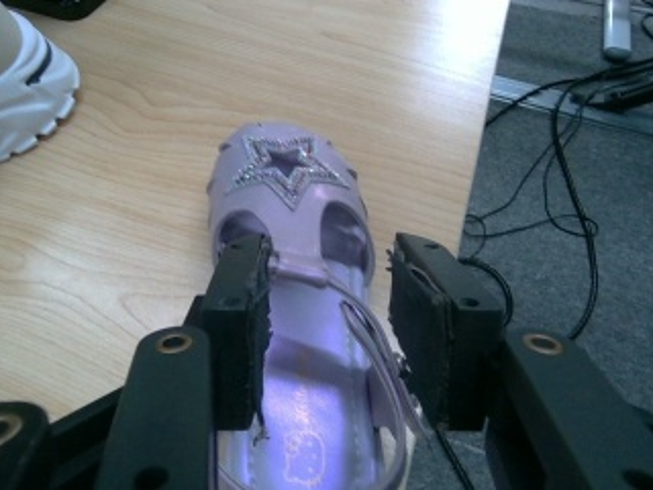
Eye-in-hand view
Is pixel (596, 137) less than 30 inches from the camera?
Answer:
Nope.
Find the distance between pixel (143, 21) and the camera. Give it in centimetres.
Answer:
The z-distance from the camera to pixel (143, 21) is 30.7 centimetres.
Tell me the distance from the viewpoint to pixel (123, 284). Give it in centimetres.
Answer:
Pixel (123, 284) has a depth from the camera of 19.7 centimetres.
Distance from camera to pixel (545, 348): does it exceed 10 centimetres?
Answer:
Nope.
